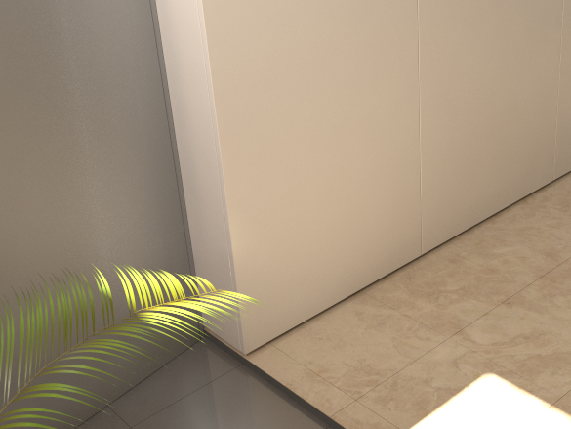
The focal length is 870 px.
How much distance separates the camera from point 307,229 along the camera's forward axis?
2673mm

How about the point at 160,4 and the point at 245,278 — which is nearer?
the point at 160,4

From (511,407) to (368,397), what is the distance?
39 centimetres

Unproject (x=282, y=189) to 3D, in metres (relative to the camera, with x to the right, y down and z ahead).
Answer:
(-0.01, -0.08, 2.55)

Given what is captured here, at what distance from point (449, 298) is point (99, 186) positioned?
48.1 inches

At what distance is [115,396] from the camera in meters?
2.59

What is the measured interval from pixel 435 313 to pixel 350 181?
0.51m

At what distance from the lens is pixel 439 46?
9.21 ft

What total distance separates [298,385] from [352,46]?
3.31 feet

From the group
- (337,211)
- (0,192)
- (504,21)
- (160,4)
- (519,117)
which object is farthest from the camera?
(519,117)

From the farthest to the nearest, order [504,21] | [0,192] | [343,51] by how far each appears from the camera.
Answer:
1. [504,21]
2. [343,51]
3. [0,192]

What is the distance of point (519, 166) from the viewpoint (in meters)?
3.34

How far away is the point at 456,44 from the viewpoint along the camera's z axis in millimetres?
2860

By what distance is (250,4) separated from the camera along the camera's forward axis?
2.26 meters

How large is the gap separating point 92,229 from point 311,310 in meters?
0.80

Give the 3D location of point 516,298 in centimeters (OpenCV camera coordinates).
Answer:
(76, 27, 283)

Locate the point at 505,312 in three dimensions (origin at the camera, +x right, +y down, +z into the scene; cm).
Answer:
(70, 31, 277)

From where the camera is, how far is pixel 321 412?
7.98ft

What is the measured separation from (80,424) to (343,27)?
137 cm

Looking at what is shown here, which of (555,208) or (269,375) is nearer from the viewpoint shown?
(269,375)

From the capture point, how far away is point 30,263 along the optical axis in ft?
7.34

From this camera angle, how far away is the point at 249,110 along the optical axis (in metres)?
2.38

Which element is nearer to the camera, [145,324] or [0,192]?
[0,192]
